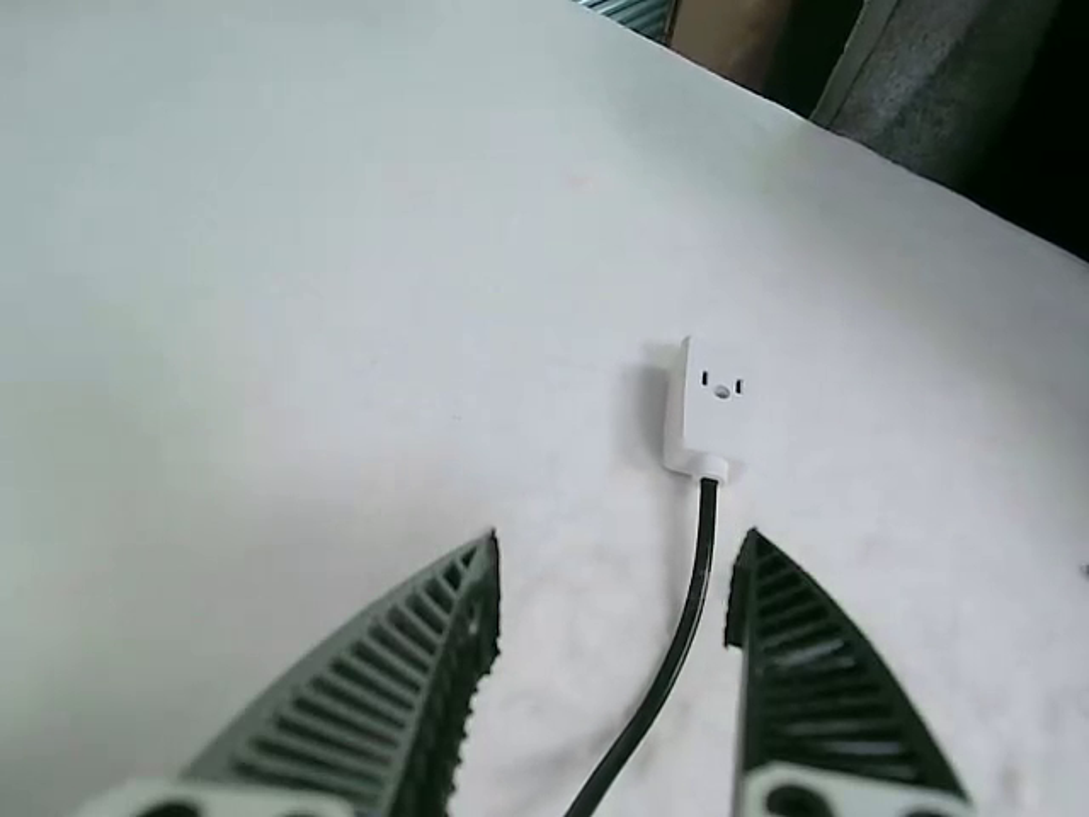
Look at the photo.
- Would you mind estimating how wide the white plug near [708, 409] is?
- 1.0 in.
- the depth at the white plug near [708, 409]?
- 9.6 in.
